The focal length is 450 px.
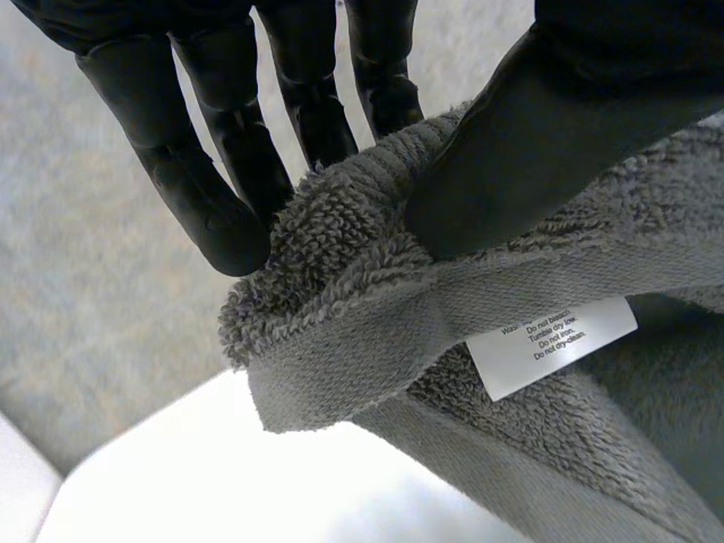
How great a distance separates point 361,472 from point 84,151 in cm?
49.1

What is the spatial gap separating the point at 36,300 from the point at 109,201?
0.15 metres

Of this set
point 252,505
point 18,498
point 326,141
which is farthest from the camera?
point 18,498

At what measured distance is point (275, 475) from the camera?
0.38 meters

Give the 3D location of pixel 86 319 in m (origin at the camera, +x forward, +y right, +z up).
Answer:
(0.570, -0.357, -0.057)

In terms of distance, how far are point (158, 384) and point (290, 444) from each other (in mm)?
301

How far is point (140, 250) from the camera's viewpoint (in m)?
0.58

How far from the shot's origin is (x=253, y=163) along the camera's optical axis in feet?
0.47

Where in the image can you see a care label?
(553, 343)

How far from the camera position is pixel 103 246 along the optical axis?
561 millimetres

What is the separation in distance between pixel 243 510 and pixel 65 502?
308mm

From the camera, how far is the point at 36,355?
0.56 meters

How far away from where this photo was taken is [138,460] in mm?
517

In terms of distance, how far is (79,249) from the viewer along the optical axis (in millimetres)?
552

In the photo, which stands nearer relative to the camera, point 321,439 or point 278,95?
point 321,439

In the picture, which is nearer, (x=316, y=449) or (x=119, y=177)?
(x=316, y=449)

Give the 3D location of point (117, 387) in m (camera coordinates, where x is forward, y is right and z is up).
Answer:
(0.597, -0.333, -0.152)

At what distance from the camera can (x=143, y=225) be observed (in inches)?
22.49
